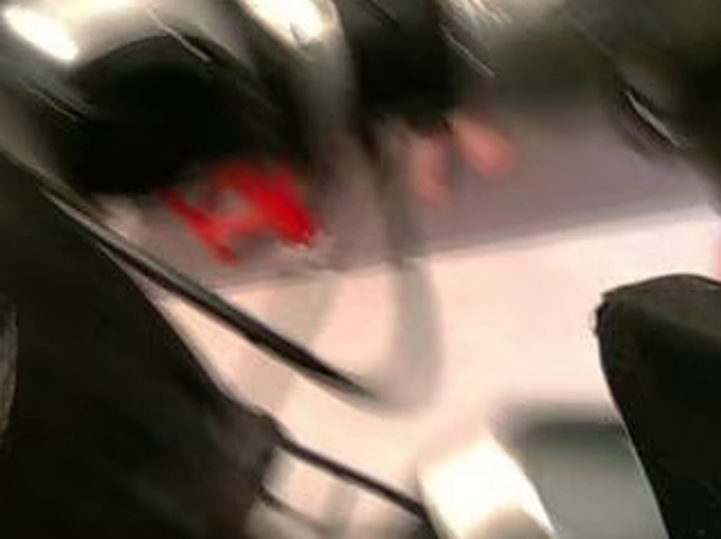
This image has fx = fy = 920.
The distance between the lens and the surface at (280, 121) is 26.5 cm.
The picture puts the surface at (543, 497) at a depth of 36.6 cm.
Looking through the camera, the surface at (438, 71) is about 27.3 cm away.
